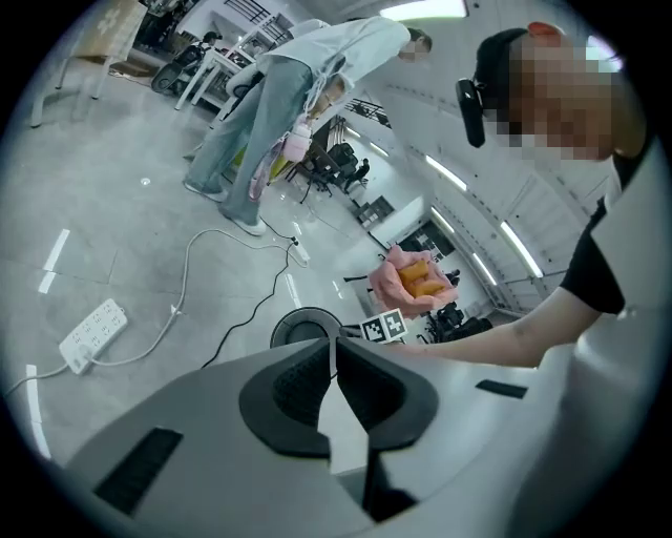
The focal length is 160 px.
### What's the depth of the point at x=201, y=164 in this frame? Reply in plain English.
Depth: 2.1 ft.

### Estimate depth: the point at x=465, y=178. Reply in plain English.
About 8.7 ft.

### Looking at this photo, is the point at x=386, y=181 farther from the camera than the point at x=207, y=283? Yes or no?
yes

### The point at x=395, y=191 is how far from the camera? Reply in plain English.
Approximately 16.0 ft.

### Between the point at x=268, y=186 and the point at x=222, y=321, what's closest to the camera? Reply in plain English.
The point at x=222, y=321, by the look of it.

